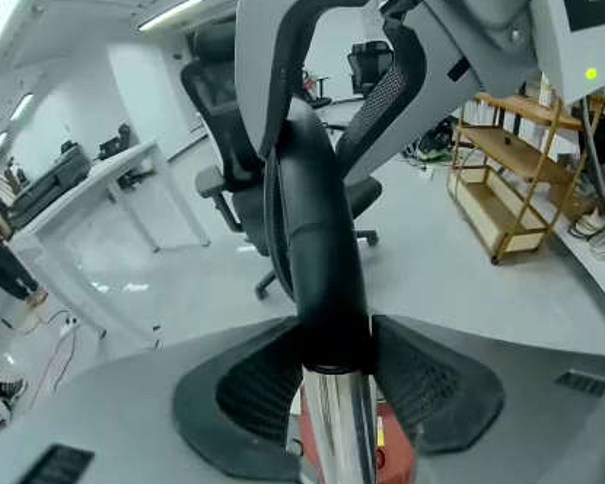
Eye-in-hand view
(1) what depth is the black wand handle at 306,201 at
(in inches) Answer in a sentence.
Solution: In camera coordinates, the black wand handle at 306,201 has a depth of 3.9 in.
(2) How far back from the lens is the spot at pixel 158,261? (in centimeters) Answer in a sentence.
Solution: Looking through the camera, the spot at pixel 158,261 is about 150.9 cm away.
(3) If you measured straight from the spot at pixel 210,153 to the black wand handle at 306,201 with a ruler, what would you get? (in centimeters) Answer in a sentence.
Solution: The distance separating the spot at pixel 210,153 and the black wand handle at 306,201 is roughly 395.8 cm.
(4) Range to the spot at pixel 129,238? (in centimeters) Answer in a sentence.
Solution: The distance from the camera to the spot at pixel 129,238 is 191.4 cm.
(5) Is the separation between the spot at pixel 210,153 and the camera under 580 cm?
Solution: yes
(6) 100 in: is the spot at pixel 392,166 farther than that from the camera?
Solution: no
